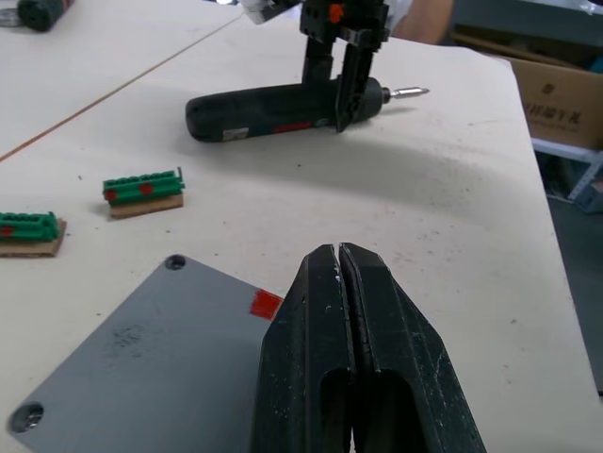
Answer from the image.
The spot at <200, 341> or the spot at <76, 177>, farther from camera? The spot at <76, 177>.
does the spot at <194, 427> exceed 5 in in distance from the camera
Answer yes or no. No.
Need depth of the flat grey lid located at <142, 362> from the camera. 4.5 in.
